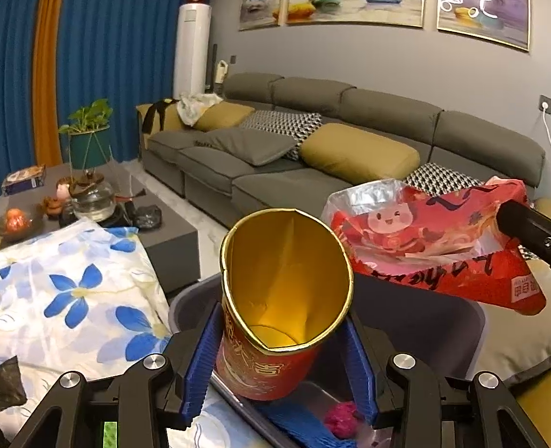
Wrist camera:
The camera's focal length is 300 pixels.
1. Pick the farther one: the low grey coffee table at 167,225 or the grey bin at 423,318.
The low grey coffee table.
2. Pick the farther one: the potted plant at 87,132 or the spot at pixel 258,187.
The spot at pixel 258,187.
3. Pick the farther one: the spot at pixel 489,176 or the spot at pixel 197,400.
The spot at pixel 489,176.
4. Pick the farther one: the spot at pixel 275,196 or the spot at pixel 115,361.
The spot at pixel 275,196.
5. Pick the farther one: the spot at pixel 211,110 or the spot at pixel 263,158.
The spot at pixel 211,110.
6. Can you estimate how far the grey bin at 423,318 is from the low grey coffee table at 167,225 (inches)?
Around 32.5 inches.
